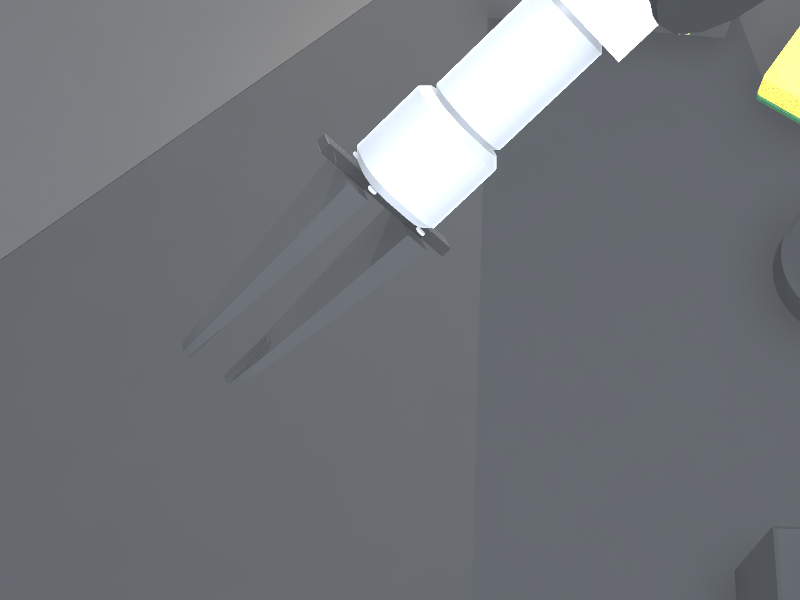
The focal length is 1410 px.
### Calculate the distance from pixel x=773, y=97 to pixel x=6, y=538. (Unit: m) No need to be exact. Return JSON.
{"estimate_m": 0.66}

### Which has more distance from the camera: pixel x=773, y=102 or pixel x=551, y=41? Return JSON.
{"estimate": "pixel x=773, y=102"}

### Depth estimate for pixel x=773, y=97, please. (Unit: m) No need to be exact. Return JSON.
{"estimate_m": 1.10}

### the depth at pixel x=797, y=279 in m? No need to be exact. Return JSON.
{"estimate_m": 1.01}

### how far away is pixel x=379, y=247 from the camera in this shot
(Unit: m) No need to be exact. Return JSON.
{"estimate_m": 0.69}

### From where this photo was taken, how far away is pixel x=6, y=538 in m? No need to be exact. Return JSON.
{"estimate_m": 0.98}

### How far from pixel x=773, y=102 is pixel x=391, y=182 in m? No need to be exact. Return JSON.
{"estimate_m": 0.55}

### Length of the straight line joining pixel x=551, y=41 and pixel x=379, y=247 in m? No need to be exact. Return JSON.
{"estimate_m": 0.13}

